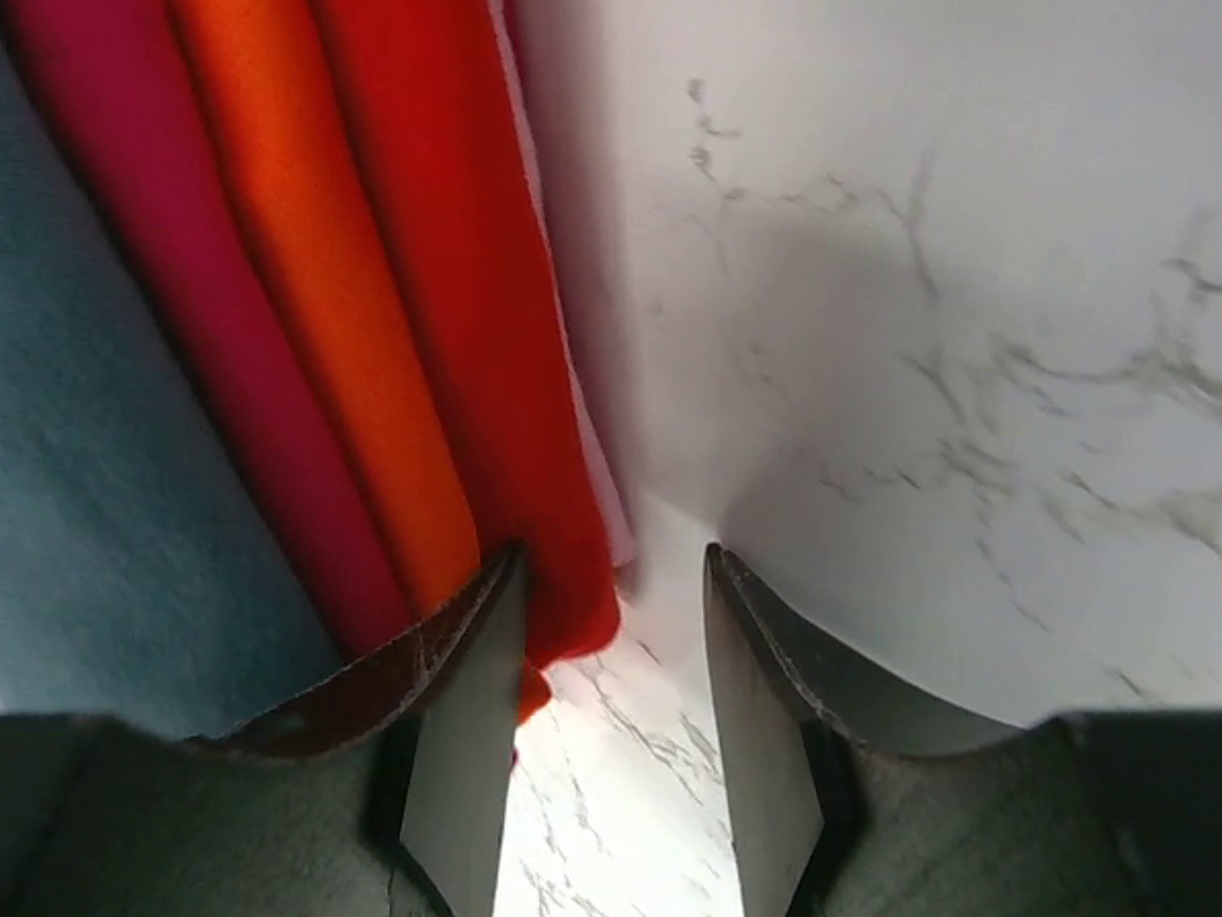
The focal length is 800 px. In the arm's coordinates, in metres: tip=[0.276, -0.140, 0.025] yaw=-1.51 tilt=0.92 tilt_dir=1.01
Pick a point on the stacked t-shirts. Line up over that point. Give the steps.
Stacked t-shirts: pixel (302, 267)
Where the gripper would land: (676, 538)
Gap right in the image ≈ -0.031 m
Gap up in the image ≈ 0.055 m
Image right, in the arm's axes = (cos(yaw), sin(yaw)) = (cos(-1.51), sin(-1.51)) = (0.061, -0.998)
Image up, in the arm's axes = (-sin(yaw), cos(yaw)) = (0.998, 0.061)
Move = gap right × image right + gap up × image up = -0.031 × (0.061, -0.998) + 0.055 × (0.998, 0.061) = (0.053, 0.034) m
Target = tip + move = (0.276, -0.140) + (0.053, 0.034) = (0.329, -0.106) m
Length of the move = √(0.053² + 0.034²) = 0.063 m
Lined up to begin with (within 0.02 m)? 0.063 ≥ 0.02, so no
